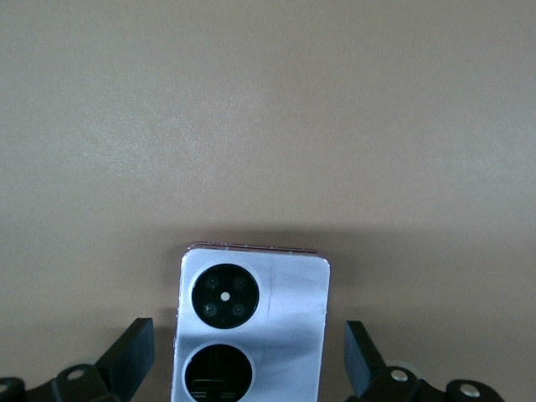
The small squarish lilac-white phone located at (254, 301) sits 1.0 in from the gripper's fingertips.
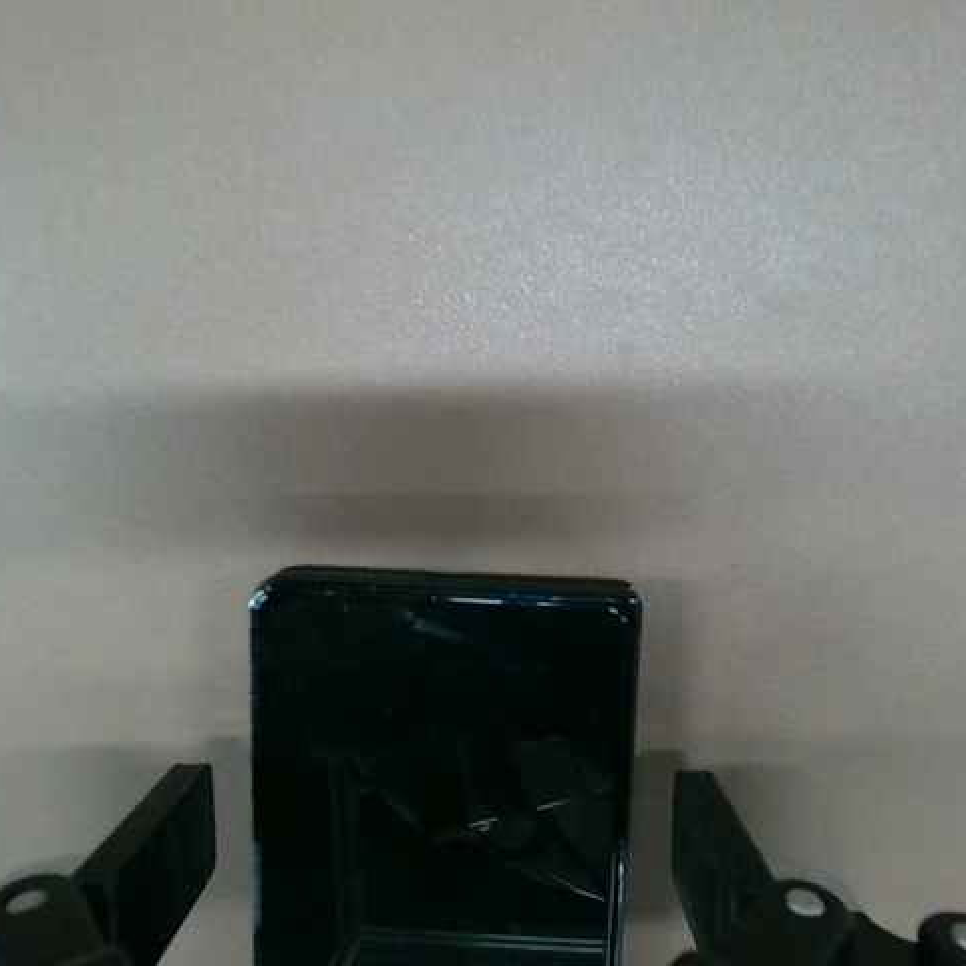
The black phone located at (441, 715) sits 1.2 in from the gripper's fingertips.
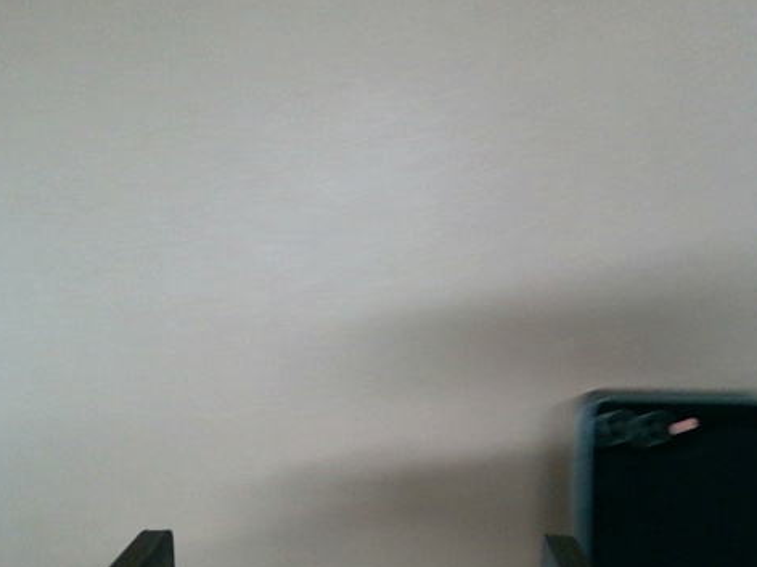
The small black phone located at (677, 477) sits 4.5 in from the gripper's fingertips.
